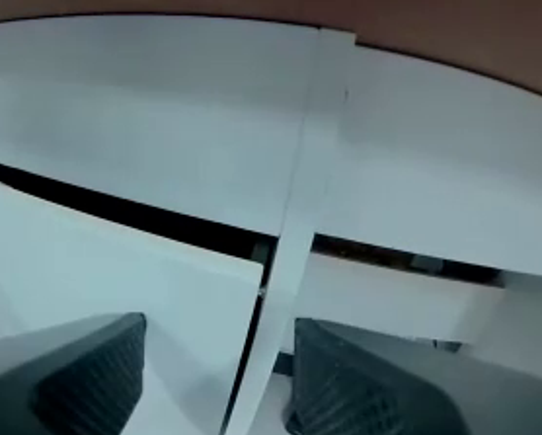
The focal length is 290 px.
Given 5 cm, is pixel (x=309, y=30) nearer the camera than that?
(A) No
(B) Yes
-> (A) No
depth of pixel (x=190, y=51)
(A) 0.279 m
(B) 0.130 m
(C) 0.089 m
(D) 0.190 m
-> (C) 0.089 m
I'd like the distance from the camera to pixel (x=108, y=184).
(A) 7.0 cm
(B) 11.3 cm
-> (B) 11.3 cm
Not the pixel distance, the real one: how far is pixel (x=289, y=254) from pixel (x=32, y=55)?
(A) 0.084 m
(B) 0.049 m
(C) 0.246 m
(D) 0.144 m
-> (D) 0.144 m
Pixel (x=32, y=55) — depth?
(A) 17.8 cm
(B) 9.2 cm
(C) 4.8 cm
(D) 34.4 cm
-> (B) 9.2 cm
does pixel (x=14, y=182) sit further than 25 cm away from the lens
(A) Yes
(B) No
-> (B) No
